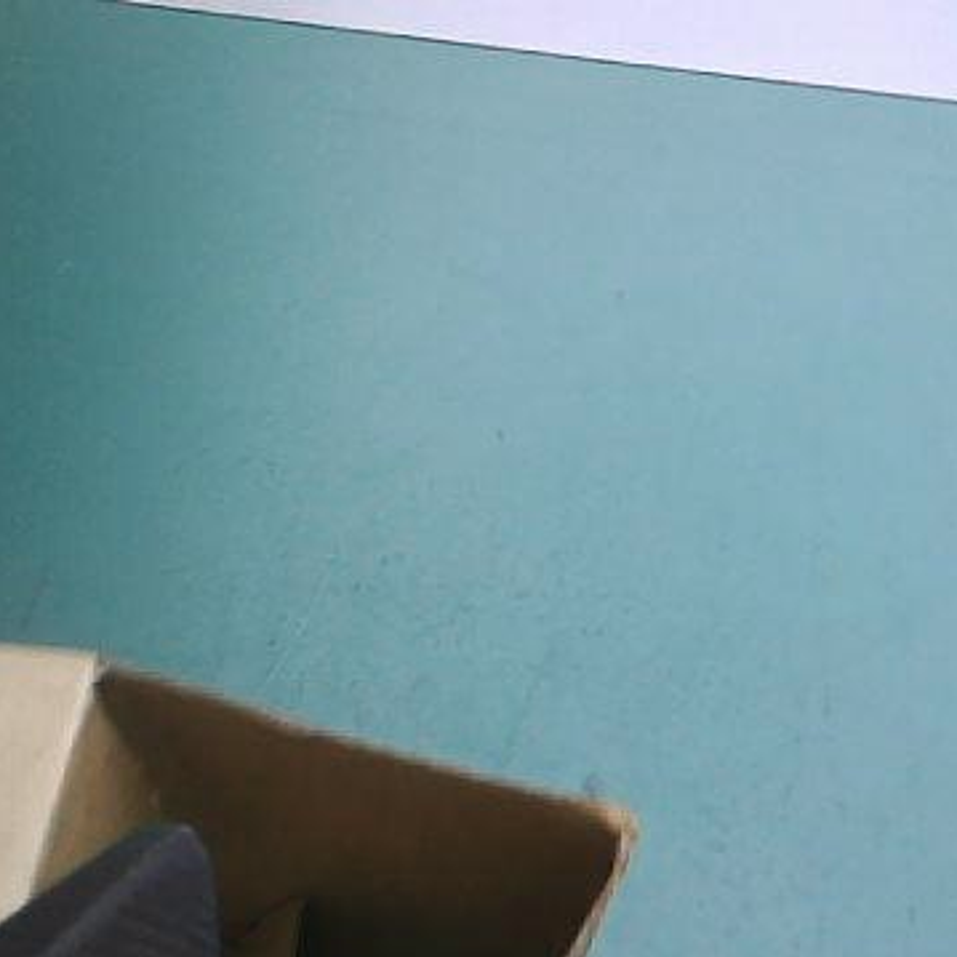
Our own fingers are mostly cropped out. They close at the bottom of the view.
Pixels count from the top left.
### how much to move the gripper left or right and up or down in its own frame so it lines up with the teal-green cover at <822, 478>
7.5 cm to the right, 7.3 cm down

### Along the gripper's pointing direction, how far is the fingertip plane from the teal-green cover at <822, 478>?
about 39.3 cm

